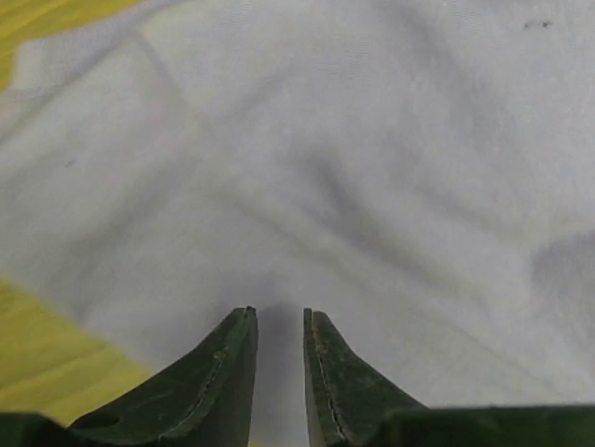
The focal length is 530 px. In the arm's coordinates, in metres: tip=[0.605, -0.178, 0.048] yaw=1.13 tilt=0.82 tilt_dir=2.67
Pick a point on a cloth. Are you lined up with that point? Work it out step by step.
Cloth: at (444, 139)
Spot straight below the gripper: (279, 308)
Error right in the image ≈ 0.052 m
Error up in the image ≈ 0.052 m
Image right, in the arm's axes = (cos(yaw), sin(yaw)) = (cos(1.13), sin(1.13)) = (0.427, 0.904)
Image up, in the arm's axes = (-sin(yaw), cos(yaw)) = (-0.904, 0.427)
Move = error right × image right + error up × image up = 0.052 × (0.427, 0.904) + 0.052 × (-0.904, 0.427) = (-0.025, 0.069) m
New position = tip + move = (0.605, -0.178) + (-0.025, 0.069) = (0.580, -0.109) m
Length of the move = √((-0.025)² + 0.069²) = 0.073 m
Lined up (within 0.02 m)? 0.073 ≥ 0.02, so no
